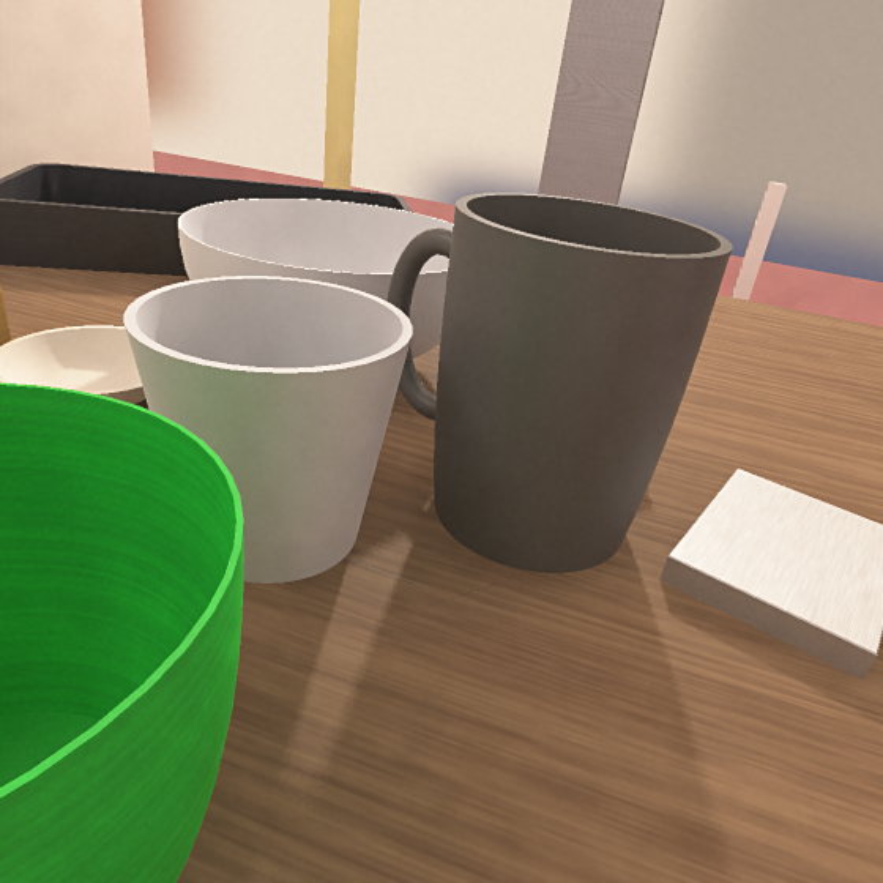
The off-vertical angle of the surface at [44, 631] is 17 deg.
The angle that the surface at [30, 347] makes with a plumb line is 33 deg.
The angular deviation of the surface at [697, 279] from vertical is 0 deg.
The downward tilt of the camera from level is 29 deg.
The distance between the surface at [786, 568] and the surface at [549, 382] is 11.7 centimeters.
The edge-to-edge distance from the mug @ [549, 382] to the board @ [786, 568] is 1.7 centimeters.
